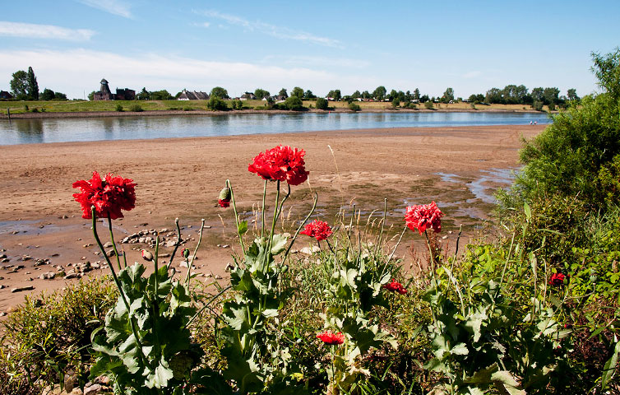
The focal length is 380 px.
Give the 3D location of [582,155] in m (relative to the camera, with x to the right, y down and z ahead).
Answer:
(4.51, -0.70, 6.36)

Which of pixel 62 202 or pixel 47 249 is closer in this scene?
pixel 47 249

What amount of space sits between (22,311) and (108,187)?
2.48m

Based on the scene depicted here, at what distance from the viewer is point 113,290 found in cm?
338

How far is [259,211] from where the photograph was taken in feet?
31.6

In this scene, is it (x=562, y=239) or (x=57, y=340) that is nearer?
(x=57, y=340)

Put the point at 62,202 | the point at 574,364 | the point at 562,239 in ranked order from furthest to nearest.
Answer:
1. the point at 62,202
2. the point at 562,239
3. the point at 574,364

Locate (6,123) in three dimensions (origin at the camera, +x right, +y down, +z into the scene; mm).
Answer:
(-34159, -8274, 43219)

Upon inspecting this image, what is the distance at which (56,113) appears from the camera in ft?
200

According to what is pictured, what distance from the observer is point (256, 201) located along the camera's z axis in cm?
1073

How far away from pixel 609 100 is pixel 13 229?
12.0 meters

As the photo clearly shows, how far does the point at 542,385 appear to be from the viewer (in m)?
2.11

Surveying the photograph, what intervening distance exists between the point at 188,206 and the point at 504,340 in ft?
29.7

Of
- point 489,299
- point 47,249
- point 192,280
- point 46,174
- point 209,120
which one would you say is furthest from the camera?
point 209,120

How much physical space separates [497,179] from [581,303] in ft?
37.7

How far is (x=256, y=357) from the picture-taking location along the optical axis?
2.14 m

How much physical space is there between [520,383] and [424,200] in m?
8.79

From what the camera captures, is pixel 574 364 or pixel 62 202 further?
pixel 62 202

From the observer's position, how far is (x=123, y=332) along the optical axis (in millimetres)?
1889

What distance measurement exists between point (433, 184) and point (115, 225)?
31.6 feet

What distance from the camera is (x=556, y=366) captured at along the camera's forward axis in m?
2.03

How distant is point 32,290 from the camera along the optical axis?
539 cm

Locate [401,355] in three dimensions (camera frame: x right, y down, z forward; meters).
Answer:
(0.68, 1.17, 2.85)
